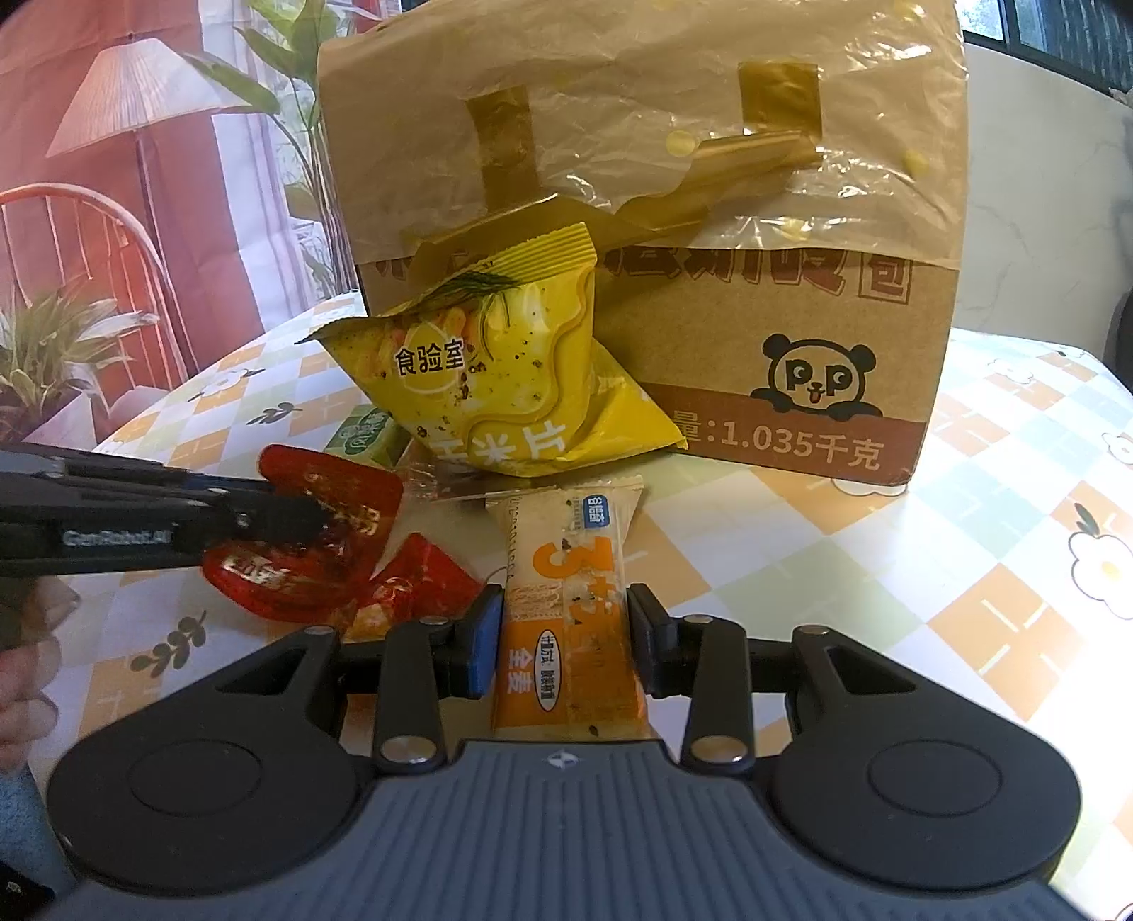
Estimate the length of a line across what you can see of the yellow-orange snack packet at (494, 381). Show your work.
Real size ≈ 7.4 cm
Endpoints: (450, 276), (534, 476)
Size in pixels = sqrt((534 - 450)^2 + (476 - 276)^2) = 217 px
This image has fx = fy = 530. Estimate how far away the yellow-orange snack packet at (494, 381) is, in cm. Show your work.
Distance from the camera = focal length * real size / size in pixels = 530 * 7.4 / 217 = 18.1 cm
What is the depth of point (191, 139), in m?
0.41
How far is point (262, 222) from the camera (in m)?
0.55
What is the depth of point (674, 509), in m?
0.22
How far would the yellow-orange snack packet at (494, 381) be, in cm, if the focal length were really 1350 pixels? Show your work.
Distance from the camera = focal length * real size / size in pixels = 1350 * 7.4 / 217 = 46.0 cm
